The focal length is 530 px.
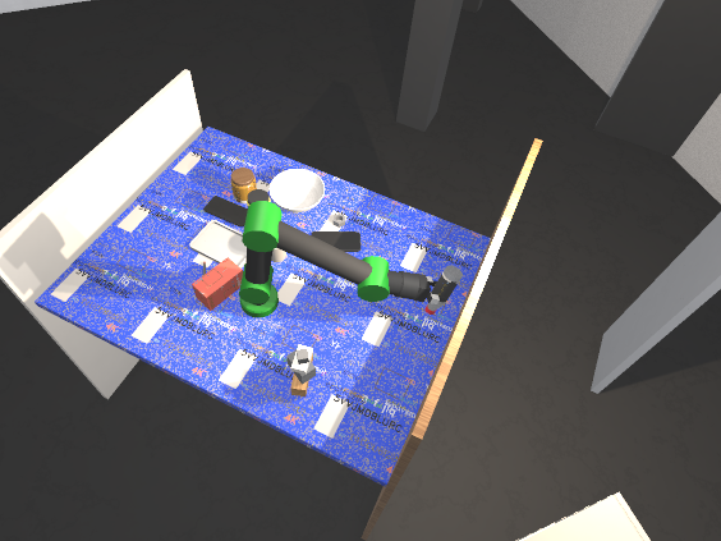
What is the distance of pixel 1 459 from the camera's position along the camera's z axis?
6.555ft

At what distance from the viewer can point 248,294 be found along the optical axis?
1.436 m

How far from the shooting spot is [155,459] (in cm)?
204.0

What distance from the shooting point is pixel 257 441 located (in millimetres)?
2107

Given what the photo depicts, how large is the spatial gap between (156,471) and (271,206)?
131.5cm

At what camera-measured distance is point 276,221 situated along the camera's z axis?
1.248 metres

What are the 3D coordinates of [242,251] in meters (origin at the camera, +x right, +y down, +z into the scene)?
(-0.368, -0.060, 1.649)

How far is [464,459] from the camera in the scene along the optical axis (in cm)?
212.9

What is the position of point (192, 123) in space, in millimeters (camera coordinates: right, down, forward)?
(-614, -537, 1930)

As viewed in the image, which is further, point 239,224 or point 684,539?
point 684,539

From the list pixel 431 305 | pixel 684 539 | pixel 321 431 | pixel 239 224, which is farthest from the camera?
pixel 684 539

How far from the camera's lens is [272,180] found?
1751 mm

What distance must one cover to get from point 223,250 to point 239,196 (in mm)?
198

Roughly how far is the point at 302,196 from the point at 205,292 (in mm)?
503

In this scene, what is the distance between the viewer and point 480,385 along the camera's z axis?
2311 millimetres

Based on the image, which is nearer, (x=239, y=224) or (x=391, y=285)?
(x=391, y=285)

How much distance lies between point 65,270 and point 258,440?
98.4cm

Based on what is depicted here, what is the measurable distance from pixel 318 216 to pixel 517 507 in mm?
1331

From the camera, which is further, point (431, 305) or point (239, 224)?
point (239, 224)

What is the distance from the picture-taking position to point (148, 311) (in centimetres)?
151.2

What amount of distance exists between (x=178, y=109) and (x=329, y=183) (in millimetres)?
579

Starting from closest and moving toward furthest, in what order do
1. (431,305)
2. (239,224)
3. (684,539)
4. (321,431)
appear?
(321,431)
(431,305)
(239,224)
(684,539)

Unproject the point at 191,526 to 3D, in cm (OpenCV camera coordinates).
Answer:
(-61.0, 92.0, 192.2)
